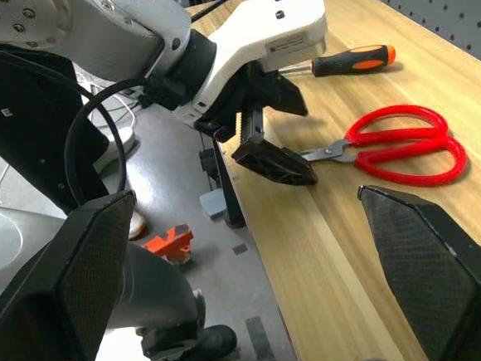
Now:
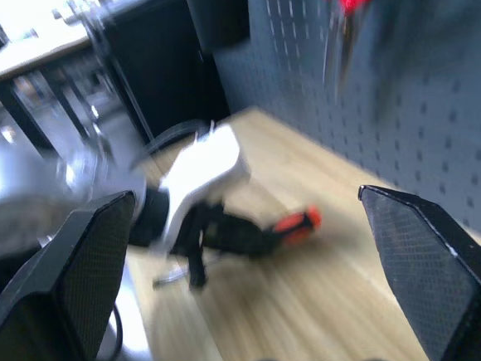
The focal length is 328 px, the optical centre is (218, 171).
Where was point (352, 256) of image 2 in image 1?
[410, 93]
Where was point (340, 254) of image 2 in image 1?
[399, 90]
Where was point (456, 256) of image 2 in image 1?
on the gripper
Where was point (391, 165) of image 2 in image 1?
[476, 24]
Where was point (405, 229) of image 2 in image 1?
on the gripper
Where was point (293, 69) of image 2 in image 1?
out of view
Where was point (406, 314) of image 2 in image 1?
on the gripper
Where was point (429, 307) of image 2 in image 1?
on the gripper
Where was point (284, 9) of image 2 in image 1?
out of view
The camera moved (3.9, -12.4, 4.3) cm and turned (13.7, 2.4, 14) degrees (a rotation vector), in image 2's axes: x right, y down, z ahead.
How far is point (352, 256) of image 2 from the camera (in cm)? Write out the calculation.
Same point in image 1: (410, 93)
Lens distortion: small
With the camera's turn undone = (410, 93) rotated by (-13.7, -2.4, -14) degrees = (371, 134)
Disparity in y = 134 - 256 = -122 px
Pixels from centre = 134 - 171 = -37 px
Depth = (focal length × move down - pixels from centre × move ahead) / disparity = (328 × (-12.4) - (-37) × 4.3) / (-122) = (-4067.2 - (-159.1)) / (-122) = -3908.1 / (-122) = 32.0 cm
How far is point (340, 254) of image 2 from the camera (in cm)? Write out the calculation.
Same point in image 1: (399, 90)
Lens distortion: small
With the camera's turn undone = (399, 90) rotated by (-13.7, -2.4, -14) degrees = (360, 133)
Disparity in y = 133 - 254 = -121 px
Pixels from centre = 133 - 171 = -38 px
Depth = (focal length × move down - pixels from centre × move ahead) / disparity = (328 × (-12.4) - (-38) × 4.3) / (-121) = (-4067.2 - (-163.4)) / (-121) = -3903.8 / (-121) = 32.3 cm
